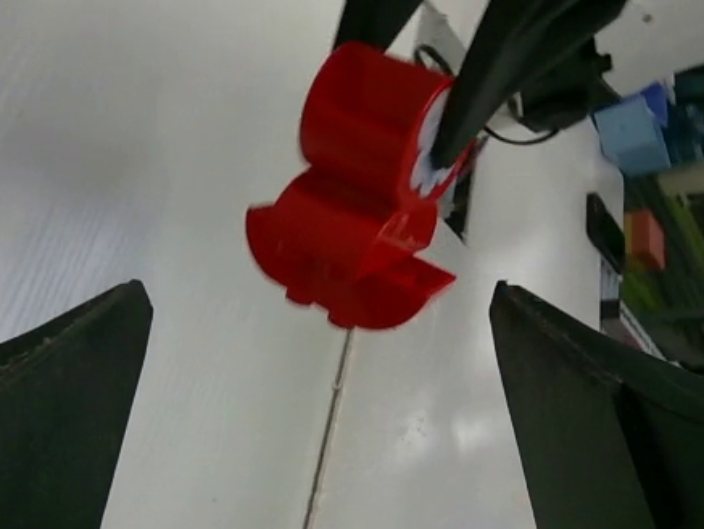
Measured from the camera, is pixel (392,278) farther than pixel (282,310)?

no

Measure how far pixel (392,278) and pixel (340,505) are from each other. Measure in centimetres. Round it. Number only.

28

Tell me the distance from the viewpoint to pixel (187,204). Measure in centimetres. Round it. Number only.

35

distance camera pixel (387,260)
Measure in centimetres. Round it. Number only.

19

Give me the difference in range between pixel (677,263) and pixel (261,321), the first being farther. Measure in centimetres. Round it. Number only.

431

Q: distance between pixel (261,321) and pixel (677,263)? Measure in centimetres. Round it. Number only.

497

